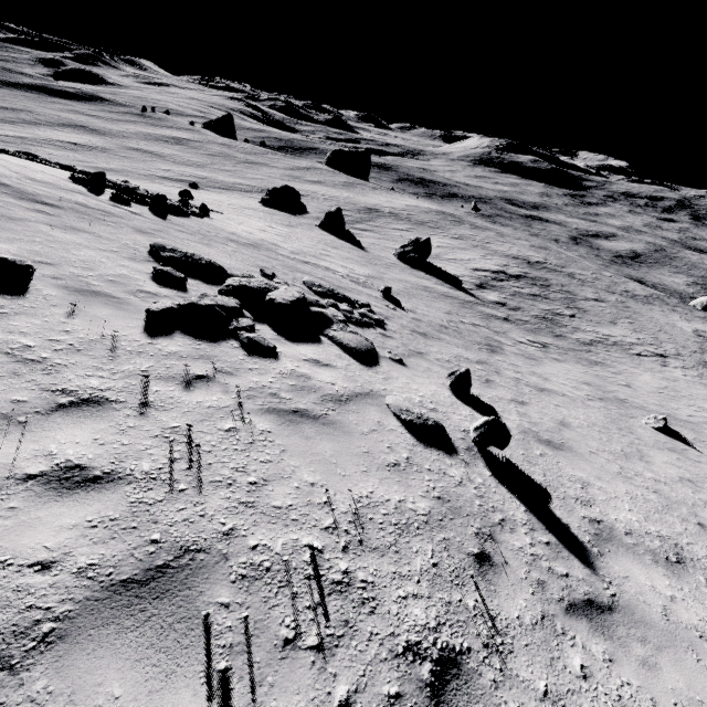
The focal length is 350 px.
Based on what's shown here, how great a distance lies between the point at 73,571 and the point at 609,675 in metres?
4.57

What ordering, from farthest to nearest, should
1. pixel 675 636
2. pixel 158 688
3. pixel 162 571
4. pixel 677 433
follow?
pixel 677 433, pixel 675 636, pixel 162 571, pixel 158 688

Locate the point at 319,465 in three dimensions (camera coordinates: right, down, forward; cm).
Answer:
(-40, 132, 415)

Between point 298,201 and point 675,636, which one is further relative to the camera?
point 298,201

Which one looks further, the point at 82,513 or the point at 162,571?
the point at 82,513

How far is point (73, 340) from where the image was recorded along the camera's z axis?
15.1 ft

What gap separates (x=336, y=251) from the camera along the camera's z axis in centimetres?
2288

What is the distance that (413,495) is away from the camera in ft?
14.4

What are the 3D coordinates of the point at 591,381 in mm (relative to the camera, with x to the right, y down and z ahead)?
(10033, 1187, 14898)

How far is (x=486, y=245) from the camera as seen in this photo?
41.4m

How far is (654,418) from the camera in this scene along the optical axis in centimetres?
1206

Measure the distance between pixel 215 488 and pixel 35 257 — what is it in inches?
239

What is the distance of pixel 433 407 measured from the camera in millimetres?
6969

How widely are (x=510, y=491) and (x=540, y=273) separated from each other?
35612 millimetres

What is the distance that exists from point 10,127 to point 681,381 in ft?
274

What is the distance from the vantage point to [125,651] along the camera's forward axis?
2084mm

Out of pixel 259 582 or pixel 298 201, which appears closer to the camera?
pixel 259 582

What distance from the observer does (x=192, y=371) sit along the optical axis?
493 centimetres

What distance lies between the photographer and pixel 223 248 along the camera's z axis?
41.8ft

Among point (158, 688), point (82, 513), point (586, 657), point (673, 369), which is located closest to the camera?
point (158, 688)

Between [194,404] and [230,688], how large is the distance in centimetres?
285

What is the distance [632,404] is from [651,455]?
17.8 ft

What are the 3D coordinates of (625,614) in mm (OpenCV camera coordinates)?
(3093, 2968, 4016)
